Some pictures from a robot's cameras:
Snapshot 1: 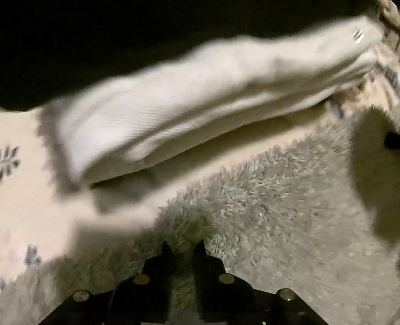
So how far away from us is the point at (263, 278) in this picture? around 9.5cm
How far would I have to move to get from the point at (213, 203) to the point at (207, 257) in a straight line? around 3.5cm
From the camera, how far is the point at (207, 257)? around 9.5cm
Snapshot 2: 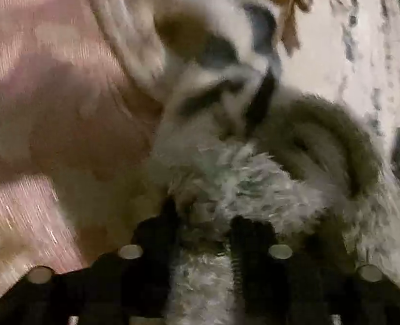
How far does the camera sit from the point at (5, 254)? around 13.9cm
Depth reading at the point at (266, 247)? around 8.8cm
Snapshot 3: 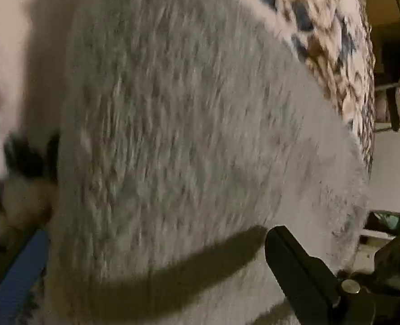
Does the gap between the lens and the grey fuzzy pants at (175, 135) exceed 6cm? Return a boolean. true
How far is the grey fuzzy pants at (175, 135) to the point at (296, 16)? around 31.5cm
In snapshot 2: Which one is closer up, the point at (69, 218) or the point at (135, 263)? the point at (135, 263)
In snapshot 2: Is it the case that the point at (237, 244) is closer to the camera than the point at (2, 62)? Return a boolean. true
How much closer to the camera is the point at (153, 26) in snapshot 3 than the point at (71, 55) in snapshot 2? 6.3cm
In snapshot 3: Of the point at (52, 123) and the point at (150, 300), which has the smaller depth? the point at (150, 300)
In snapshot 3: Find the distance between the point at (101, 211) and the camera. around 9.1cm
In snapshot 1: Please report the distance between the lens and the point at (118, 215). around 11.8cm
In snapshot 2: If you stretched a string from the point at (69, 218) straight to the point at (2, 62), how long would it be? around 9.6cm
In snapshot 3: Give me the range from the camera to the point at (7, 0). around 10.6cm
